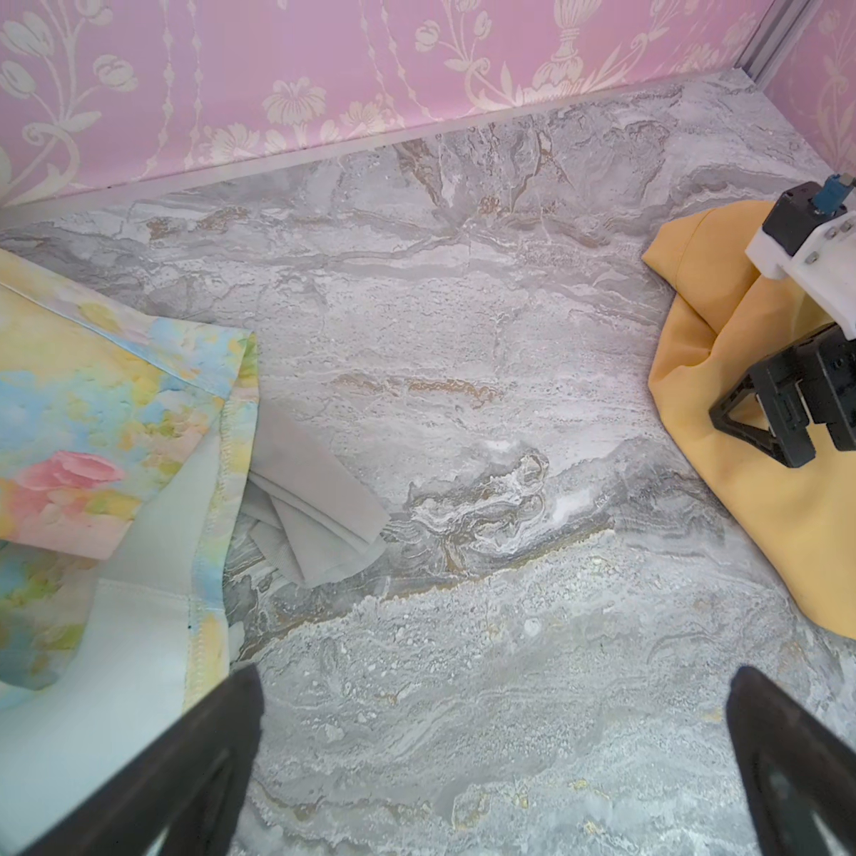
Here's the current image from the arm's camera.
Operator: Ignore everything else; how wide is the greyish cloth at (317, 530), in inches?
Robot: Around 3.6 in.
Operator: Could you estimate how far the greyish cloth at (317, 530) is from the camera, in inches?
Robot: Around 11.1 in.
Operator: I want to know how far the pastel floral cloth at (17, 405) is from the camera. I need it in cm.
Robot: Around 21.2 cm.
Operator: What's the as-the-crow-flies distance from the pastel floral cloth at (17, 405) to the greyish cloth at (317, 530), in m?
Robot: Around 0.144 m.
